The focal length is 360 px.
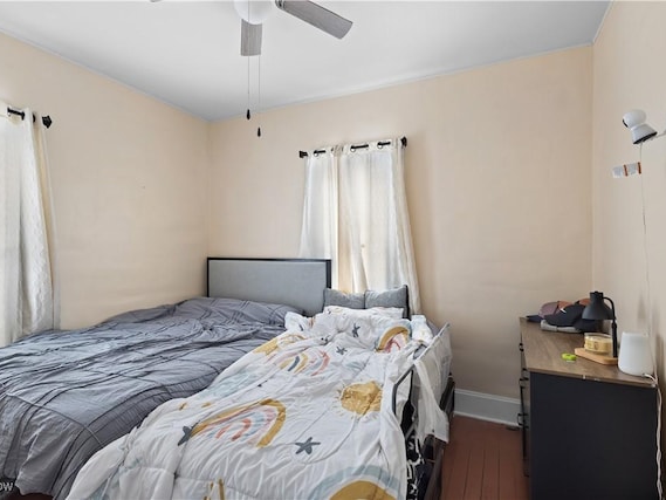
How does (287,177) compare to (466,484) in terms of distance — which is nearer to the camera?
(466,484)

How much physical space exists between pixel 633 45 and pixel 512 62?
1.04 metres

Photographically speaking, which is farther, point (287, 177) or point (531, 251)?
point (287, 177)

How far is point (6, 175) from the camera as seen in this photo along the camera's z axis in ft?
7.60

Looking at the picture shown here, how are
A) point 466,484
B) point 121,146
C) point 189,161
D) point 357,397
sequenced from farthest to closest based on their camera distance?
point 189,161
point 121,146
point 466,484
point 357,397

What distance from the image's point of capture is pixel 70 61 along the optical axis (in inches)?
106

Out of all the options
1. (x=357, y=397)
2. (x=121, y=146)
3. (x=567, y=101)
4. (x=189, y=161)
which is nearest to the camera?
(x=357, y=397)

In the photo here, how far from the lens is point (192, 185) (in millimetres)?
3822

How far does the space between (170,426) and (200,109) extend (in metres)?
3.22

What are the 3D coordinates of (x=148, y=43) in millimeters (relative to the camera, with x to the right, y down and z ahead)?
(-1285, -1429, 2490)

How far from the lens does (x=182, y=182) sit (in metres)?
3.70

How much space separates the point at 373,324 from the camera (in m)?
2.50

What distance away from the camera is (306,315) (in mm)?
3252

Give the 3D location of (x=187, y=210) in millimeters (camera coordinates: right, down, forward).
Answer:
(-1522, -416, 3765)

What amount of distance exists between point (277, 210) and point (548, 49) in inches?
99.1

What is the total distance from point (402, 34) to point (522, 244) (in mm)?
1701

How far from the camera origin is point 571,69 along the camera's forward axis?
2.59 meters

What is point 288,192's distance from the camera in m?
3.56

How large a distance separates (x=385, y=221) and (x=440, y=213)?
45cm

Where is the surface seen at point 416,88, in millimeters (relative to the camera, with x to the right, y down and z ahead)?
(686, -1340, 3042)

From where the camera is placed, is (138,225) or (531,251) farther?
(138,225)

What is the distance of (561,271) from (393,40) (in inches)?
78.3

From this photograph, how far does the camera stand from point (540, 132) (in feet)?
8.77
